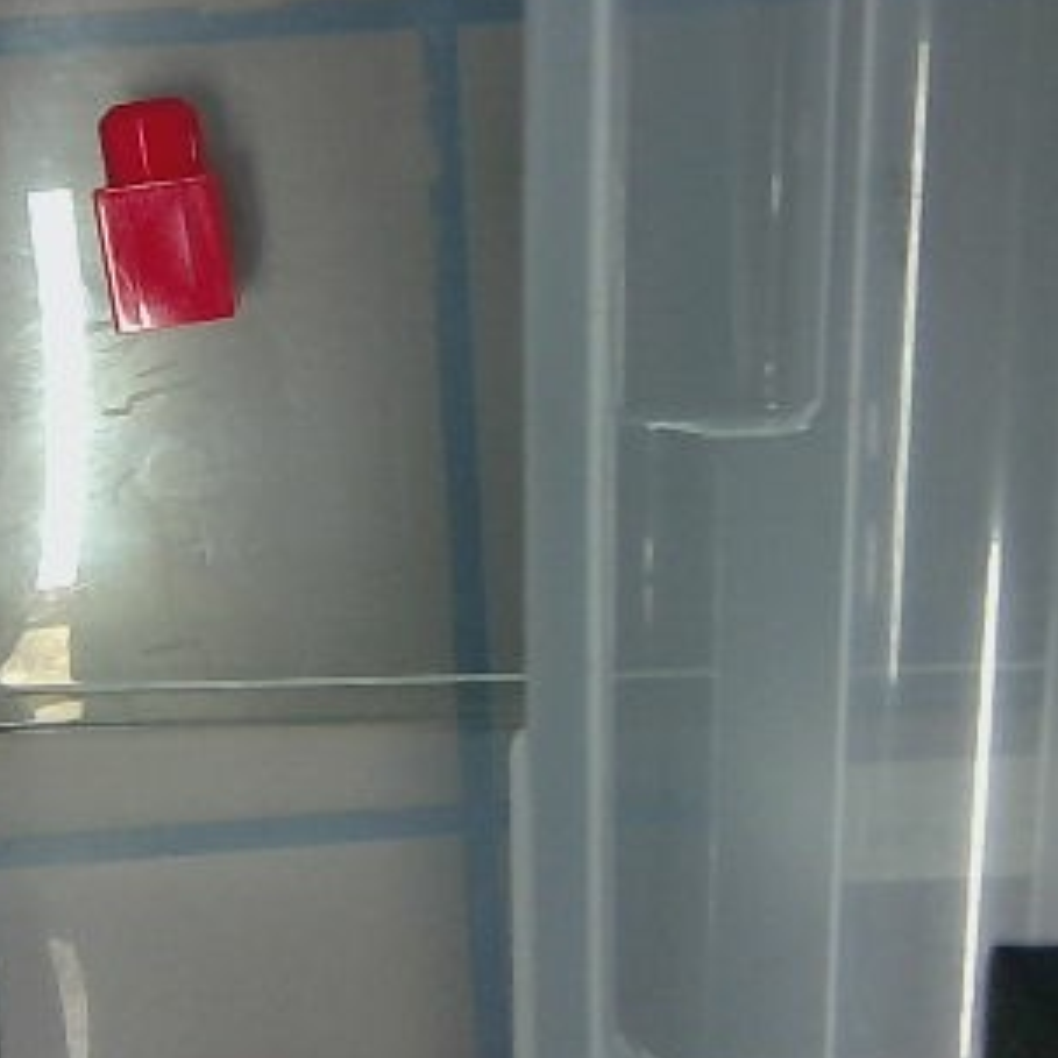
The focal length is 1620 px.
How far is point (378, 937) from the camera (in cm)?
48.3
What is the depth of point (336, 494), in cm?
46.2
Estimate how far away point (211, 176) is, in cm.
41.2
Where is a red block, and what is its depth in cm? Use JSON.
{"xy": [162, 225], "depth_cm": 41.0}
